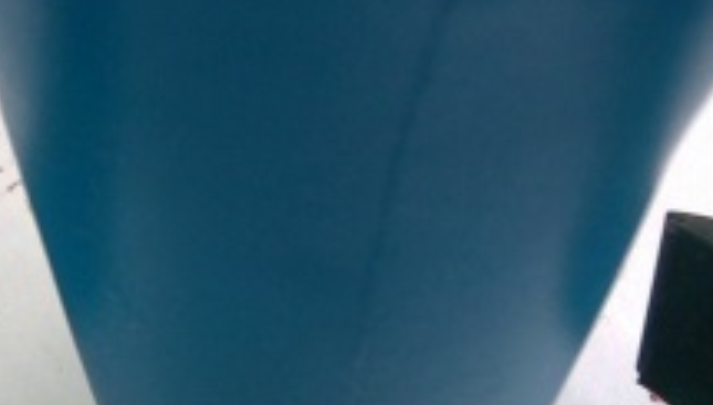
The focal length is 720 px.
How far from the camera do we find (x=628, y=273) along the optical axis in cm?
20.9

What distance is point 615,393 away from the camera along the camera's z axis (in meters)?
0.185

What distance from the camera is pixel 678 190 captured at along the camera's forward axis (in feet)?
0.760

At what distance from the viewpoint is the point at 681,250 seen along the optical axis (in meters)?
0.095

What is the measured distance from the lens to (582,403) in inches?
7.18

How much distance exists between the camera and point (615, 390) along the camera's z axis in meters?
0.186

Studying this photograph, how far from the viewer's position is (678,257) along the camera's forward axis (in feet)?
0.312
